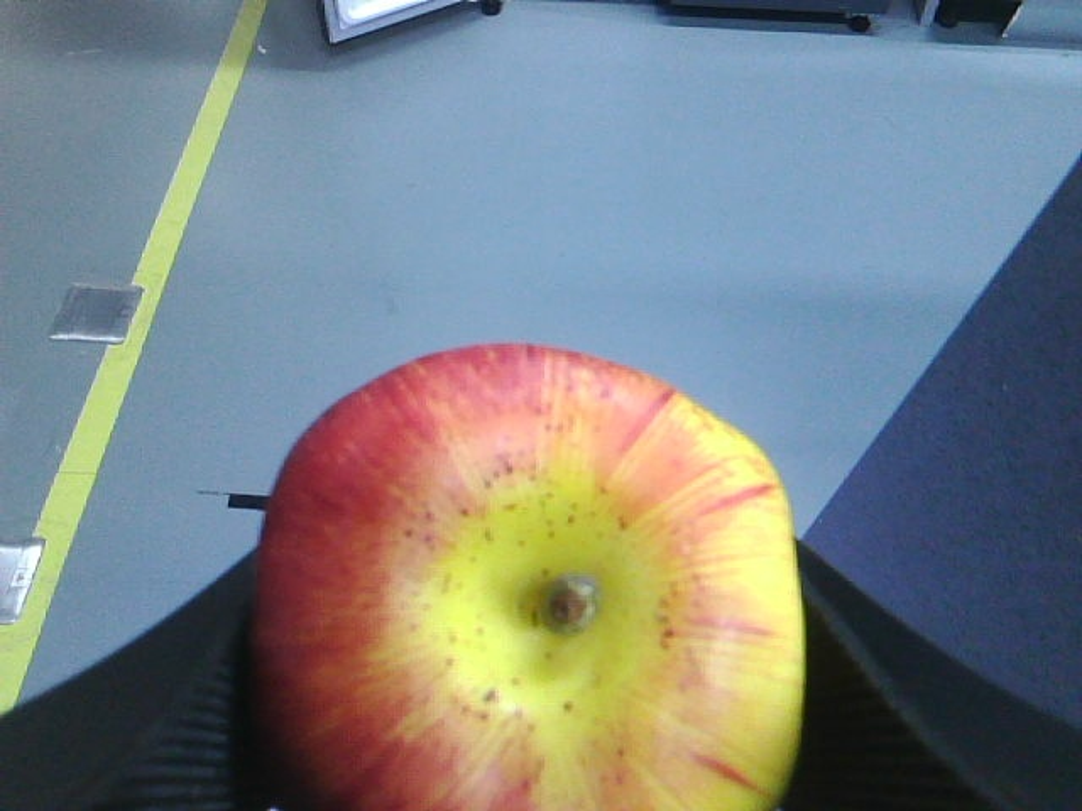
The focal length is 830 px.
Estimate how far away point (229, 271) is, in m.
1.423
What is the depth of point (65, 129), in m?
1.614
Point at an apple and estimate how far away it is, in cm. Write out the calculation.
Location: (528, 587)
Edge pixels: (257, 577), (797, 577)
Size in pixels = 797 − 257 = 540 px
Physical size ≈ 6.2 cm
Depth = focal length × physical size / size in pixels = 830 × 6.2 / 540 = 9.5 cm
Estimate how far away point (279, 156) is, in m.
1.587
